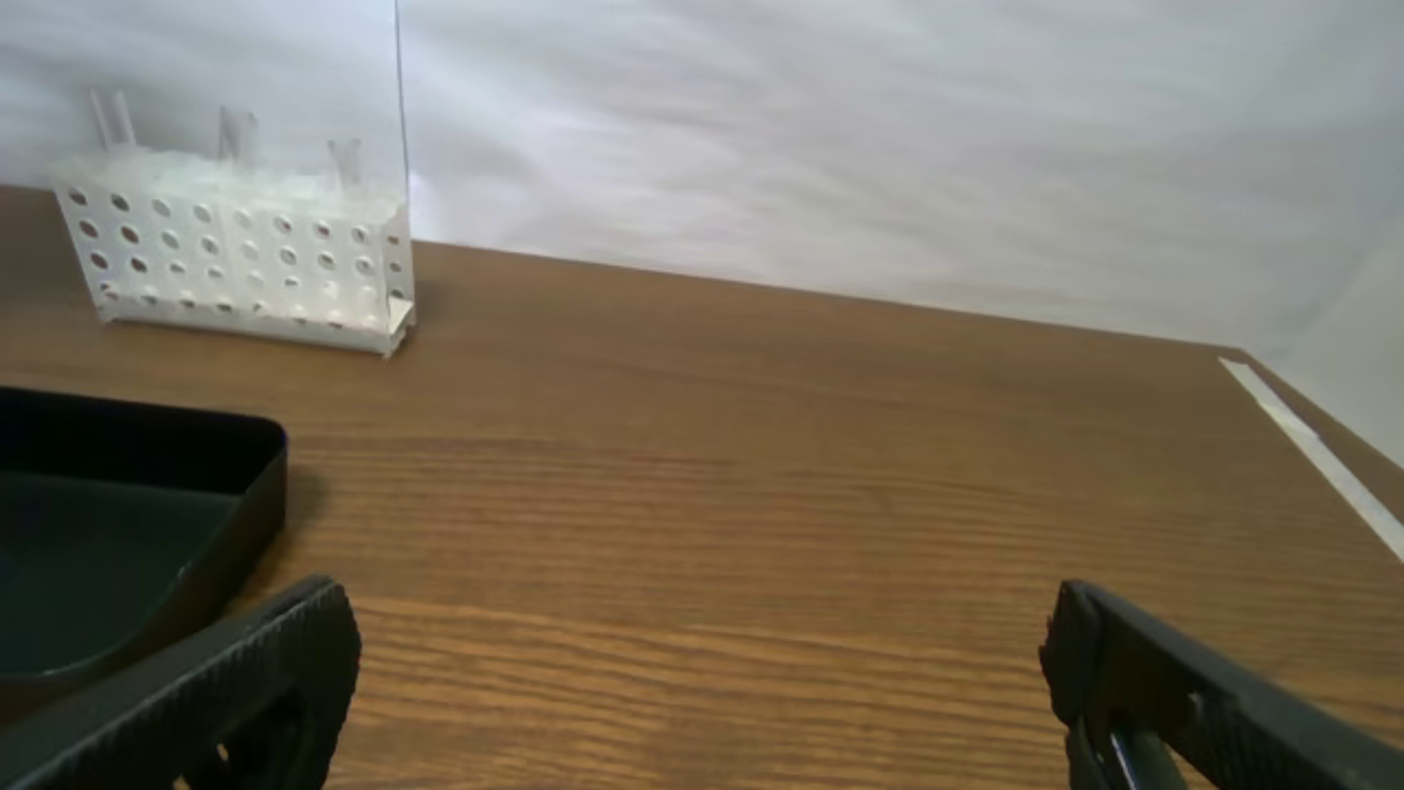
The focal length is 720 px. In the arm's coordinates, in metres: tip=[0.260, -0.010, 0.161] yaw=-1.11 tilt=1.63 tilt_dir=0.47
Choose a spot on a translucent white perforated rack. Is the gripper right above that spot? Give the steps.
Translucent white perforated rack: pixel (227, 244)
Spot straight below the gripper: below the image
Offset right in the image ≈ -0.284 m
Offset up in the image ≈ 0.310 m
Image right, in the arm's axes = (cos(yaw), sin(yaw)) = (cos(-1.11), sin(-1.11)) = (0.445, -0.896)
Image up, in the arm's axes = (-sin(yaw), cos(yaw)) = (0.896, 0.445)
Move = offset right × image right + offset up × image up = -0.284 × (0.445, -0.896) + 0.310 × (0.896, 0.445) = (0.151, 0.392) m
New position = tip + move = (0.260, -0.010) + (0.151, 0.392) = (0.411, 0.382) m
Distance to move = √(0.151² + 0.392²) = 0.420 m
Lined up (within 0.02 m)? 0.420 ≥ 0.02, so no
